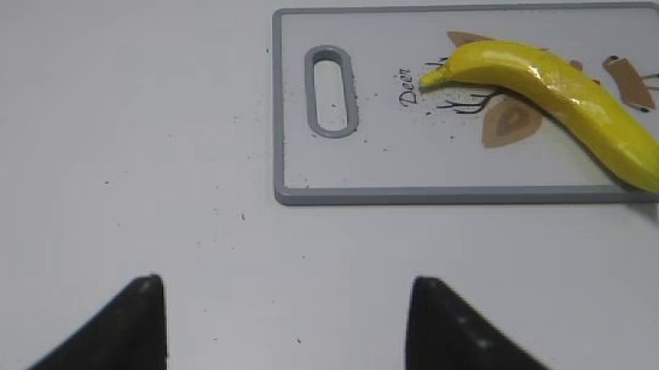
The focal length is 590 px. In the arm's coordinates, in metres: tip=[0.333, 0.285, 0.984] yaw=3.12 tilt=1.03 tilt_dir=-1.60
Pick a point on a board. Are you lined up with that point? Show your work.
Board: at (369, 162)
Where the gripper would land, going straight down: below the image
Offset right in the image ~ 0.071 m
Offset up in the image ~ 0.228 m
Image right, in the arm's axes = (cos(yaw), sin(yaw)) = (cos(3.12), sin(3.12)) = (-1.000, 0.022)
Image up, in the arm's axes = (-sin(yaw), cos(yaw)) = (-0.022, -1.000)
Move = offset right * image right + offset up * image up = 0.071 * (-1.000, 0.022) + 0.228 * (-0.022, -1.000) = (-0.076, -0.226) m
Target = tip + move = (0.333, 0.285) + (-0.076, -0.226) = (0.257, 0.059) m
Length of the move = sqrt((-0.076)**2 + (-0.226)**2) = 0.238 m
Lined up (within 0.02 m)? 0.238 >= 0.02, so no
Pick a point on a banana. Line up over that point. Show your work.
Banana: at (550, 100)
Where the gripper would land, going straight down: below the image
Offset right in the image ~ 0.208 m
Offset up in the image ~ 0.274 m
Image right, in the arm's axes = (cos(yaw), sin(yaw)) = (cos(3.12), sin(3.12)) = (-1.000, 0.022)
Image up, in the arm's axes = (-sin(yaw), cos(yaw)) = (-0.022, -1.000)
Move = offset right * image right + offset up * image up = 0.208 * (-1.000, 0.022) + 0.274 * (-0.022, -1.000) = (-0.214, -0.269) m
Target = tip + move = (0.333, 0.285) + (-0.214, -0.269) = (0.119, 0.016) m
Length of the move = sqrt((-0.214)**2 + (-0.269)**2) = 0.344 m
Lined up already (within 0.02 m)? 0.344 >= 0.02, so no
